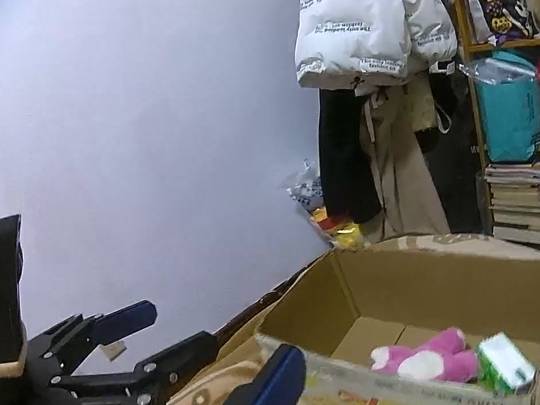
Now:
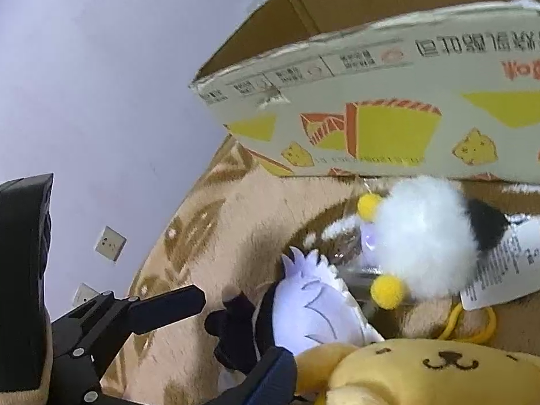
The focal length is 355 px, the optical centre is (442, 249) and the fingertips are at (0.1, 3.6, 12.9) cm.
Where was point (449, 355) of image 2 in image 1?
out of view
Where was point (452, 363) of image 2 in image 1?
out of view
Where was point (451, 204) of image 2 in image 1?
out of view
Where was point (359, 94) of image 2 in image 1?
[381, 396]
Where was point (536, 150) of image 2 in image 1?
out of view
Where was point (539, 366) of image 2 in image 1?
out of view
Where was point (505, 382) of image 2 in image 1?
out of view
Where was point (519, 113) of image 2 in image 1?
out of view
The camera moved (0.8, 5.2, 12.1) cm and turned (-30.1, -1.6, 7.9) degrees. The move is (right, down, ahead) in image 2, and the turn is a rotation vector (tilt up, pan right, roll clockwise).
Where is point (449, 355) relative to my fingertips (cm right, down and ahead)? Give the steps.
Match in image 1: out of view, so can't triangulate
Depth ≈ 11.9 cm
Right of the camera ≈ 0.2 cm
Down from the camera ≈ 3.7 cm
From the fingertips = (right, down, depth) - fingertips = (0.2, 3.7, 11.9) - (0.1, 3.6, 12.9) = (0.1, 0.1, -1.0) cm
Between the fingers? yes
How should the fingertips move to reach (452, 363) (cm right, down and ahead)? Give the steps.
Match in image 1: out of view, so can't triangulate
Depth ≈ 11.5 cm
Right of the camera = (x - centre x) · depth / focal length = (452 - 442) · 11.5 / 355 = 0.3 cm
Down from the camera = (y - centre y) · depth / focal length = (363 - 249) · 11.5 / 355 = 3.7 cm
From the fingertips = (right, down, depth) - fingertips = (0.3, 3.7, 11.5) - (0.1, 3.6, 12.9) = (0.2, 0.1, -1.4) cm
Between the fingers? yes
